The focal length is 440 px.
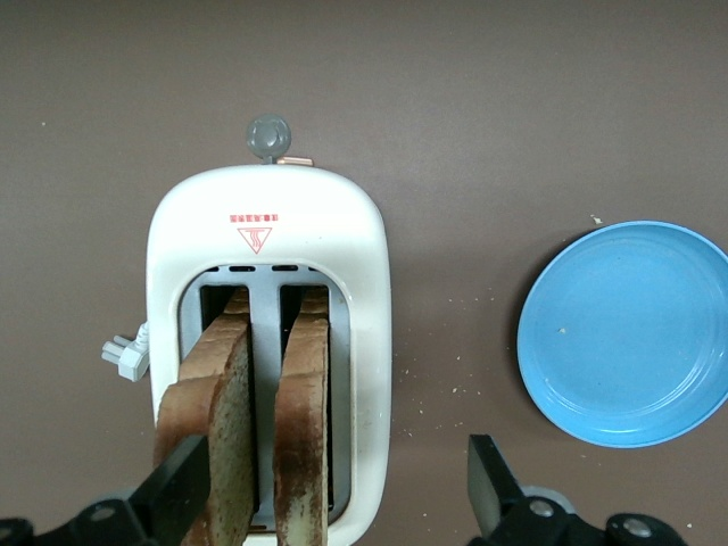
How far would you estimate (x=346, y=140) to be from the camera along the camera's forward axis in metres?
0.369

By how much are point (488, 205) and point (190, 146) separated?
25.7 cm

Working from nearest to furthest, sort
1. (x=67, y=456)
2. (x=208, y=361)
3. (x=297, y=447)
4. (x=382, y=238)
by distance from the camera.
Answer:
1. (x=297, y=447)
2. (x=208, y=361)
3. (x=382, y=238)
4. (x=67, y=456)

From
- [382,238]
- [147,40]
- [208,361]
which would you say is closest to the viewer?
[208,361]

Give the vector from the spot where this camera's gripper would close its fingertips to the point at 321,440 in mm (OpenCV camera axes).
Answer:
(-7, -1, 1)

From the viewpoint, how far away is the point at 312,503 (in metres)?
0.163

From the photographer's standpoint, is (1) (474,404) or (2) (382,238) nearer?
(2) (382,238)

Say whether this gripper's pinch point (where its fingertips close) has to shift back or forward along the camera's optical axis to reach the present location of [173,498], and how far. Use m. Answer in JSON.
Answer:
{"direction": "back", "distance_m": 0.042}

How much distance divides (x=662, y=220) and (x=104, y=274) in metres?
0.490

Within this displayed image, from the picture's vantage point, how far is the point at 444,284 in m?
0.387

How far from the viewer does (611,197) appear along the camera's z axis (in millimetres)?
377

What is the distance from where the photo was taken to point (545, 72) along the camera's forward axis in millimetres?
362

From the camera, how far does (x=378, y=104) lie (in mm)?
365

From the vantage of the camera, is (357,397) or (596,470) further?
(596,470)

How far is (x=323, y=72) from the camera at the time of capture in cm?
36.1

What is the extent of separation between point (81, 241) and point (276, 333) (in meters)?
0.257

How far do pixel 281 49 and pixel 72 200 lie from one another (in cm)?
22.0

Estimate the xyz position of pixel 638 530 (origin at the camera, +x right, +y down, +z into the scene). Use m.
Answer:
(0.057, 0.054, 0.093)

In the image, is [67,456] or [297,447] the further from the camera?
[67,456]

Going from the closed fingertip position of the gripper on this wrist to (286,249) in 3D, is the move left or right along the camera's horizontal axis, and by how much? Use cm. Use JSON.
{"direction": "left", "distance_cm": 3.1}

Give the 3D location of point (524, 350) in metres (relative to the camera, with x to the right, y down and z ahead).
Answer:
(0.136, 0.063, 0.380)

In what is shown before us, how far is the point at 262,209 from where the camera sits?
217 millimetres

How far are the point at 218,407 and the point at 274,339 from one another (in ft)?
0.185

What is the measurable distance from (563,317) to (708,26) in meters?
0.263

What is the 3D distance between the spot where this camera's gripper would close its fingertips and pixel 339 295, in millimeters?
83

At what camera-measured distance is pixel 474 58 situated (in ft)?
1.181

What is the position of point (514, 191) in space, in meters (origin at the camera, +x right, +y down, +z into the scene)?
(0.125, -0.074, 0.376)
